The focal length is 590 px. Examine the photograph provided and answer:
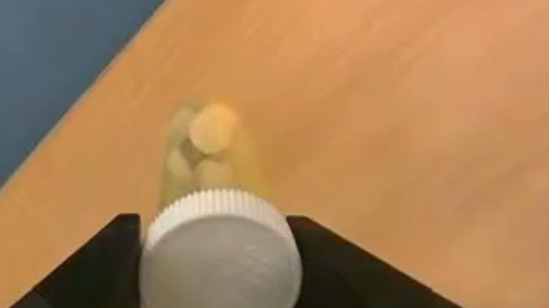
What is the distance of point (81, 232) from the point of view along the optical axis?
0.204 meters

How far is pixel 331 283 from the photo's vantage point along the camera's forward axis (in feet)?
0.280

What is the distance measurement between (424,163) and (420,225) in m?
0.021

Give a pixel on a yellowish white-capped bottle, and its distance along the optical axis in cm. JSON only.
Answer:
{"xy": [221, 259], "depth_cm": 9.5}

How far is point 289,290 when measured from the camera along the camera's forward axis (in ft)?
0.319

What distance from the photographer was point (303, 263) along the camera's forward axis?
95mm

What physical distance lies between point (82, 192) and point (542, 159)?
0.152 metres

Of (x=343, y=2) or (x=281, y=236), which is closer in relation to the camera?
(x=281, y=236)

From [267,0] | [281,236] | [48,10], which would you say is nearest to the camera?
[281,236]

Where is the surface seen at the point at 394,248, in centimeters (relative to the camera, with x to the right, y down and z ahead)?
(3.9, 3.2, 21.2)

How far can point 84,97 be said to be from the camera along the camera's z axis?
19.6cm

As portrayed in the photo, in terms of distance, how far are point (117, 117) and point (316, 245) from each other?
0.402 ft

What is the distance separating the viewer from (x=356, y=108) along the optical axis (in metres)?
0.202

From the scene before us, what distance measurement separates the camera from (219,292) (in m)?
0.096

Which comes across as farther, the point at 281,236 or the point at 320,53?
the point at 320,53

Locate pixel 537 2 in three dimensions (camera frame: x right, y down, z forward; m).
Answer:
(0.079, -0.047, 0.199)

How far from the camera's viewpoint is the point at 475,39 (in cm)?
20.0

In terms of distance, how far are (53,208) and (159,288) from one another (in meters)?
0.124
